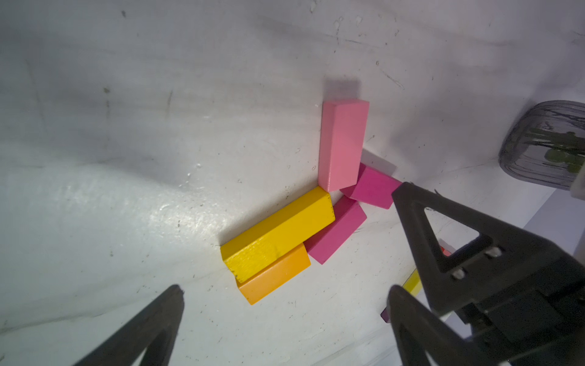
- viewer distance to the magenta block seen at x=326, y=242: 179 mm
- width of the long yellow block seen at x=277, y=234 in scene: 31 mm
- point-to-point distance the long yellow block seen at x=277, y=234–the purple block seen at x=374, y=187: 92 mm
